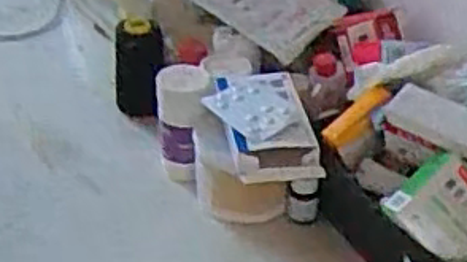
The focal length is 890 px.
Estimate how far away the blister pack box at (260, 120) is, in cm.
82.9
